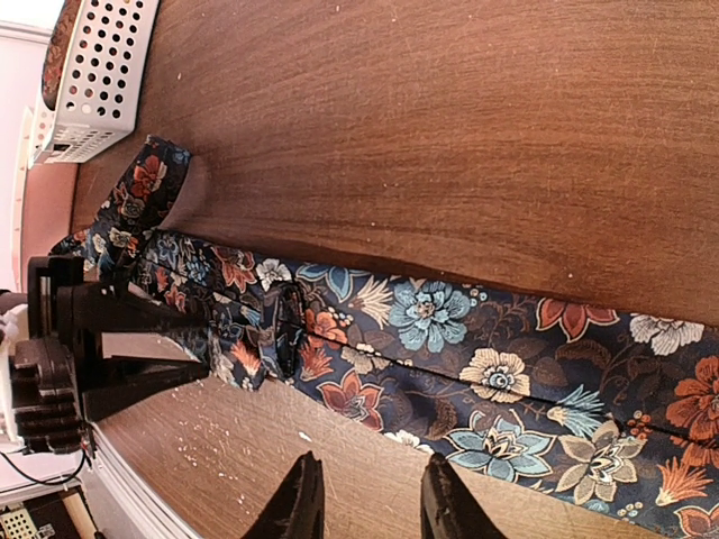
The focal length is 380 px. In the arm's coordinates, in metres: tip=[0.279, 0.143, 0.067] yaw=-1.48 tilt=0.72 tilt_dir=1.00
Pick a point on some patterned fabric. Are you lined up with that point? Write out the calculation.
Patterned fabric: pixel (585, 404)
Spot straight below the gripper: (447, 412)
Gap right in the image ≈ 0.050 m
Gap up in the image ≈ 0.007 m
Image right, in the arm's axes = (cos(yaw), sin(yaw)) = (cos(-1.48), sin(-1.48)) = (0.091, -0.996)
Image up, in the arm's axes = (-sin(yaw), cos(yaw)) = (0.996, 0.091)
Move = gap right × image right + gap up × image up = 0.050 × (0.091, -0.996) + 0.007 × (0.996, 0.091) = (0.012, -0.049) m
Target = tip + move = (0.279, 0.143) + (0.012, -0.049) = (0.291, 0.094) m
Distance to move = √(0.012² + (-0.049)²) = 0.050 m
Lined up (within 0.02 m)? 0.050 ≥ 0.02, so no
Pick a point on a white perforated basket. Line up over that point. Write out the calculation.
White perforated basket: pixel (93, 115)
Spot straight below the gripper: (447, 412)
Gap right in the image ≈ -0.285 m
Gap up in the image ≈ 0.193 m
Image right, in the arm's axes = (cos(yaw), sin(yaw)) = (cos(-1.48), sin(-1.48)) = (0.091, -0.996)
Image up, in the arm's axes = (-sin(yaw), cos(yaw)) = (0.996, 0.091)
Move = gap right × image right + gap up × image up = -0.285 × (0.091, -0.996) + 0.193 × (0.996, 0.091) = (0.166, 0.301) m
Target = tip + move = (0.279, 0.143) + (0.166, 0.301) = (0.445, 0.444) m
Distance to move = √(0.166² + 0.301²) = 0.344 m
Lined up to begin with (within 0.02 m)? 0.344 ≥ 0.02, so no
